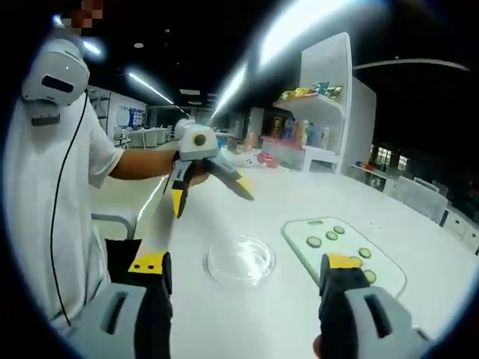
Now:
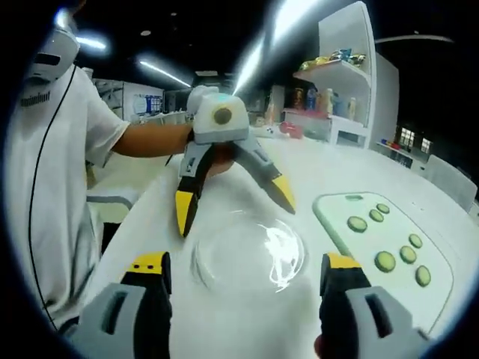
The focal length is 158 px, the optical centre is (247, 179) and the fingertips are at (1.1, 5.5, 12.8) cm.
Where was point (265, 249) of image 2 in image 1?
[242, 259]
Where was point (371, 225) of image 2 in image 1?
[325, 243]
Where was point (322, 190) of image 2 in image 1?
[290, 216]
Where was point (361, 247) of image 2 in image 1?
[315, 258]
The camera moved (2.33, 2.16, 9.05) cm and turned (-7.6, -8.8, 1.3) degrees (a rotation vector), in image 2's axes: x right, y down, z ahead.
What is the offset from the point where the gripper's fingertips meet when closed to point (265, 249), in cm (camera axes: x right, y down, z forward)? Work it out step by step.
Same point in image 1: (242, 259)
Lens distortion: too large to triangulate
Estimated depth ≈ 15.2 cm
Right of the camera ≈ 1.8 cm
Down from the camera ≈ 7.2 cm
Offset = (right, down, depth) − fingertips = (1.8, 7.2, 15.2) − (1.1, 5.5, 12.8) = (0.7, 1.7, 2.4) cm
Between the fingers? no
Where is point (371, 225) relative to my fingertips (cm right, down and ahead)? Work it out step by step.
Same point in image 1: (325, 243)
Lens distortion: too large to triangulate
Estimated depth ≈ 17.2 cm
Right of the camera ≈ 18.1 cm
Down from the camera ≈ 6.7 cm
Offset = (right, down, depth) − fingertips = (18.1, 6.7, 17.2) − (1.1, 5.5, 12.8) = (17.0, 1.2, 4.4) cm
Between the fingers? no
